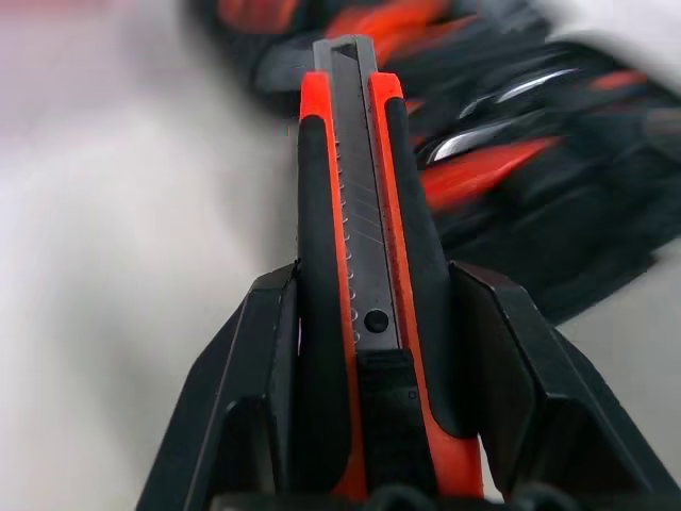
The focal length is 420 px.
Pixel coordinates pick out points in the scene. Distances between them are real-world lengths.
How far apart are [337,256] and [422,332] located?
1.00 inches

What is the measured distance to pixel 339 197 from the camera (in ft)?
0.34

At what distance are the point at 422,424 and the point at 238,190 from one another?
121mm

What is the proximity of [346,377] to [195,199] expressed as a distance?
0.363 ft

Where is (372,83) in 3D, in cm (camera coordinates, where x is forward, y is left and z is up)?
(12.8, -1.0, 5.3)

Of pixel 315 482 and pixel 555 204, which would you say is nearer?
pixel 315 482

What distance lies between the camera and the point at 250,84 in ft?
0.65

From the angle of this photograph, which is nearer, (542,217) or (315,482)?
(315,482)

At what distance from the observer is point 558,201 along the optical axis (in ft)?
0.56

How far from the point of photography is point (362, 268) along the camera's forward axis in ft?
0.31

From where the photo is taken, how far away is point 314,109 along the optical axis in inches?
4.82

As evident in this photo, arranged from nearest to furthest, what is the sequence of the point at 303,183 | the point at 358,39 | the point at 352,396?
the point at 352,396 → the point at 303,183 → the point at 358,39

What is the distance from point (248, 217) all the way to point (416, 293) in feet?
0.29

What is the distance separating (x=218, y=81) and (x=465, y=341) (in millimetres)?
174

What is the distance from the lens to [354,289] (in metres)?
0.09

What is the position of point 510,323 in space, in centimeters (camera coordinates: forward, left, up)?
(6.6, -2.7, -1.0)

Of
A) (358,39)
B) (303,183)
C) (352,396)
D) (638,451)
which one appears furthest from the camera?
(358,39)

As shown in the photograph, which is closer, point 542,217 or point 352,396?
point 352,396

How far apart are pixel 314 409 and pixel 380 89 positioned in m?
0.09

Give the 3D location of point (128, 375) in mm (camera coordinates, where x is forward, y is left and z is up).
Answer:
(123, 63, -35)

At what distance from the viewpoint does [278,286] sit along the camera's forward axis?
0.08 m

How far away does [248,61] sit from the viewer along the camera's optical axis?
0.668 ft

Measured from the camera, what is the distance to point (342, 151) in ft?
0.38
